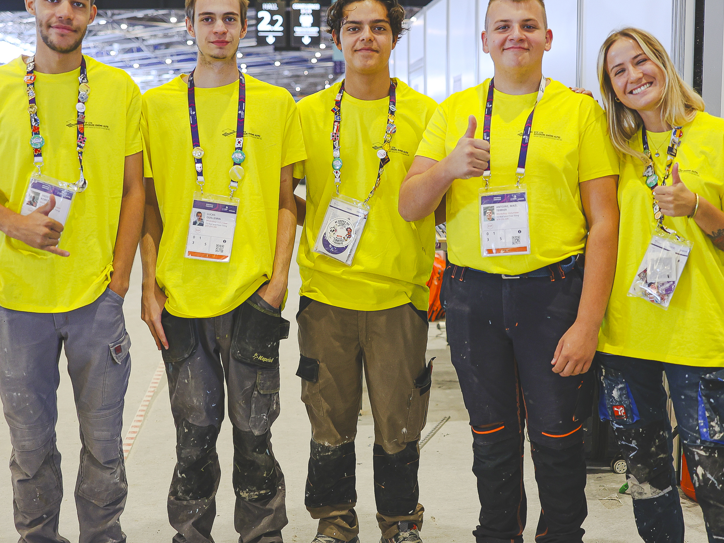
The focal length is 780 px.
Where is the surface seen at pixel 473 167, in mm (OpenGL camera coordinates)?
(284, 262, -1966)

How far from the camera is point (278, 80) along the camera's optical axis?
2885cm

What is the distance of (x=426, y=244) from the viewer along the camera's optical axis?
7.94ft

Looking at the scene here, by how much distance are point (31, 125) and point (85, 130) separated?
5.4 inches

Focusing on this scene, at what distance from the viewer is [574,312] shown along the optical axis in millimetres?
2104

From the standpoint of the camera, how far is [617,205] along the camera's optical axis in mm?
2084

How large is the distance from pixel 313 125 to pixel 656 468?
1.41 meters

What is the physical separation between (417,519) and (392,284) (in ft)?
2.67

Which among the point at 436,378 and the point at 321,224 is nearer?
the point at 321,224

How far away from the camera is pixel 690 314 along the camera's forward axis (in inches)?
78.0

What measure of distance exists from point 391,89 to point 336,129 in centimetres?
22

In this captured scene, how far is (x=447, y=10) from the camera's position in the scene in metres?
7.25

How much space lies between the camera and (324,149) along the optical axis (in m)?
2.37

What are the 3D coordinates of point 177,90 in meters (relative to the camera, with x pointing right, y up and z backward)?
(-0.53, 0.52, -2.26)

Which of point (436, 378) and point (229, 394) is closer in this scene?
point (229, 394)

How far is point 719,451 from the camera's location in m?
1.98

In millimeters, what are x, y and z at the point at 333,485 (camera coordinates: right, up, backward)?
(-93, -701, -2539)

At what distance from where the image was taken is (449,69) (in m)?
7.17

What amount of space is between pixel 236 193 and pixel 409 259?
55cm

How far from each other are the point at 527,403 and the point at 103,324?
1.23m

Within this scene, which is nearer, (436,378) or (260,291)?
(260,291)
